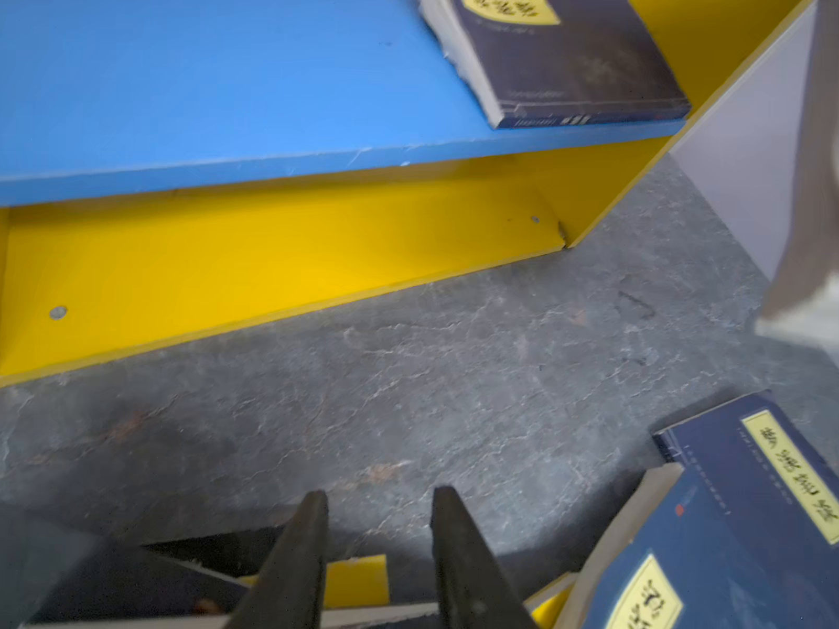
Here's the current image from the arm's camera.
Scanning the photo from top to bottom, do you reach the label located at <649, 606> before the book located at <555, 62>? no
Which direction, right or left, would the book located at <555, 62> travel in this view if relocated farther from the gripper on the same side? right
